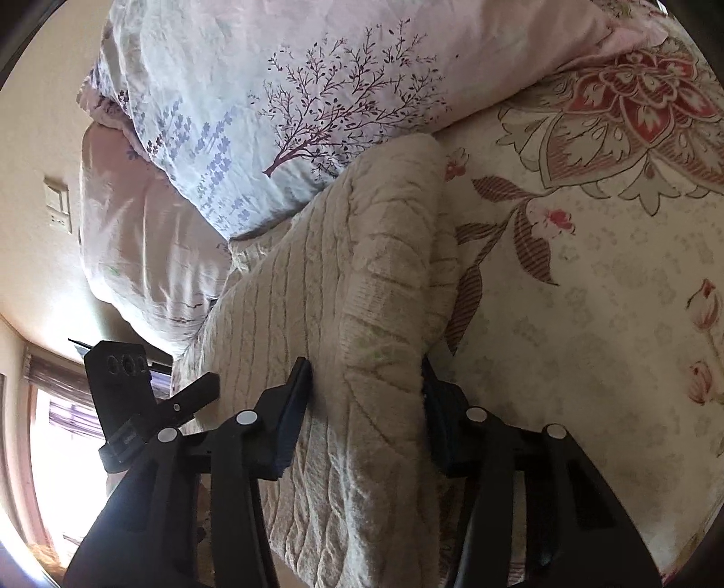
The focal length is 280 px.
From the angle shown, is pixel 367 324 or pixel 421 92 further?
pixel 421 92

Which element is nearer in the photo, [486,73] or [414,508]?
[414,508]

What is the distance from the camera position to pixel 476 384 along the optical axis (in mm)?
99

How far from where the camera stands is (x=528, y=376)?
8.4cm

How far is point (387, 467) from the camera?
72mm

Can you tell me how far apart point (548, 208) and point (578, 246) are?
0.89 inches

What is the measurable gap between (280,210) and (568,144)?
207 millimetres

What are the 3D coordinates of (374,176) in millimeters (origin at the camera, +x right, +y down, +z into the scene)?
(6, -53, 119)

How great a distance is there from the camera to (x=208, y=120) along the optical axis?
15.4 centimetres

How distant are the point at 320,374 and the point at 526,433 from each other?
78 mm

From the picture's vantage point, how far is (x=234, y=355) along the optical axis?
0.164 m

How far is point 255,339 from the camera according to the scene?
0.150 metres

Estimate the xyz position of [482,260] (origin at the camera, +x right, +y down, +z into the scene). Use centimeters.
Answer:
(5.3, -1.5, 11.5)

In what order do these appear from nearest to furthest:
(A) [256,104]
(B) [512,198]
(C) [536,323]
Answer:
(C) [536,323] → (B) [512,198] → (A) [256,104]

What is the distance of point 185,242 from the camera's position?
0.305 metres

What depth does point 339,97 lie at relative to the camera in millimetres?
125

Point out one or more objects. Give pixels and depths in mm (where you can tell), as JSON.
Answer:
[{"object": "window", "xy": [59, 452]}, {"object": "sweater", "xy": [317, 281], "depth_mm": 126}, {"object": "flowered bedspread", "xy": [588, 294], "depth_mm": 75}]

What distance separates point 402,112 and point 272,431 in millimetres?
158
